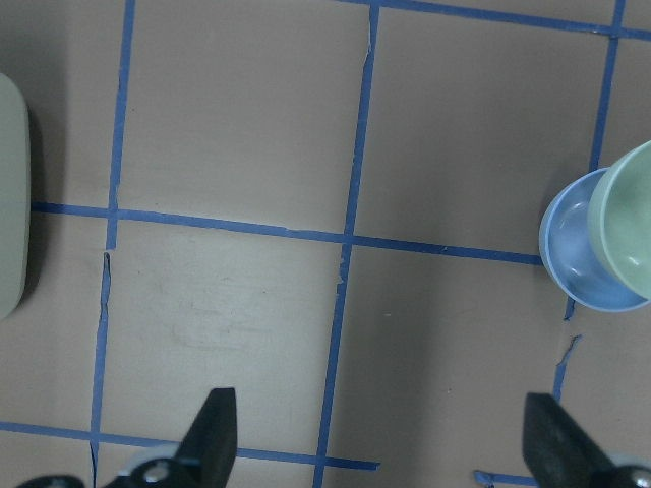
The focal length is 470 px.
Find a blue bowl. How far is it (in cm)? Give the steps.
Position in the image: (571, 261)
Endpoints: (566, 187), (605, 310)
Apparent size = sqrt((605 - 566)**2 + (310 - 187)**2) = 129 px
True size ~ 12.4 cm
Distance = focal length * true size / apparent size = 470 * 12.4 / 129 = 45.2 cm
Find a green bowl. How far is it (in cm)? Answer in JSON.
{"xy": [620, 202], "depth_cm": 40.1}
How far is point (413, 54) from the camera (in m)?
0.473
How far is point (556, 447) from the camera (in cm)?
12.4
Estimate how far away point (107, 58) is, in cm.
47.4
